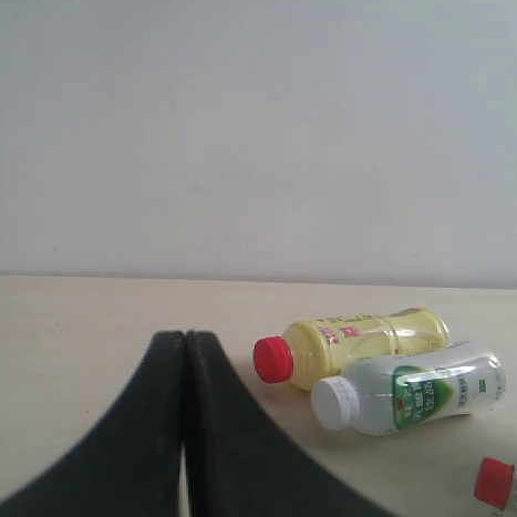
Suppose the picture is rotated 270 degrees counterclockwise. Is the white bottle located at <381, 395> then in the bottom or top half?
bottom

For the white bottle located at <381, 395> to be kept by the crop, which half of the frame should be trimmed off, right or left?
left

